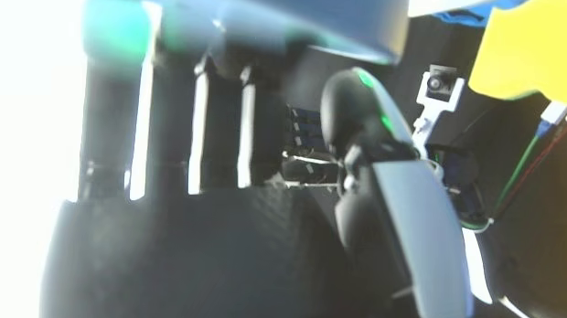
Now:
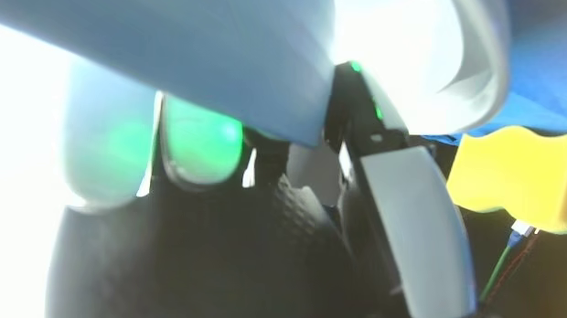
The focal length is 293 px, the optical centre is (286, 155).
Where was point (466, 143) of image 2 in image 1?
[495, 20]
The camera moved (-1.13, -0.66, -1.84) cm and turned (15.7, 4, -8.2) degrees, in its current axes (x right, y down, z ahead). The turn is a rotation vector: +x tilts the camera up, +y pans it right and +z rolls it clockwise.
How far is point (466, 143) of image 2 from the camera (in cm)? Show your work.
In image 1: (495, 20)
Lens distortion: too large to triangulate
Depth by eye ≈ 27.4 cm
